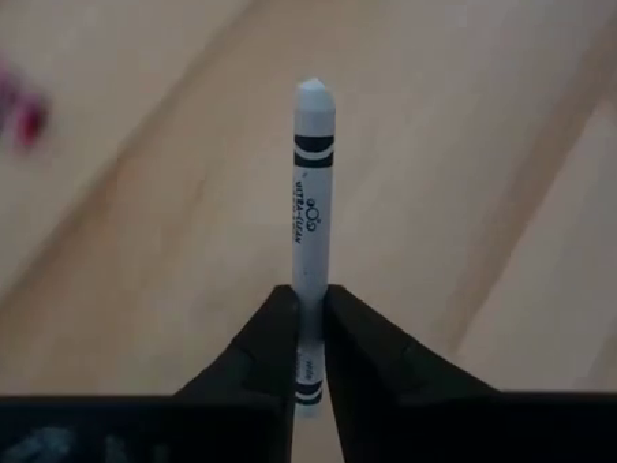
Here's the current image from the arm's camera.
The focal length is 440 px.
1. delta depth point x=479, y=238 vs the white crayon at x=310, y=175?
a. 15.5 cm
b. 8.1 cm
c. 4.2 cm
b
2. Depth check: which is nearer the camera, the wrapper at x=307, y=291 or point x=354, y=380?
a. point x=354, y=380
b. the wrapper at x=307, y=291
a
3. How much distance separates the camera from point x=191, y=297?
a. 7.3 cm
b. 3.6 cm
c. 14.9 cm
c
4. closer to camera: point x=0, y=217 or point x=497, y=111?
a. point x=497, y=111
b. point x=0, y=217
b
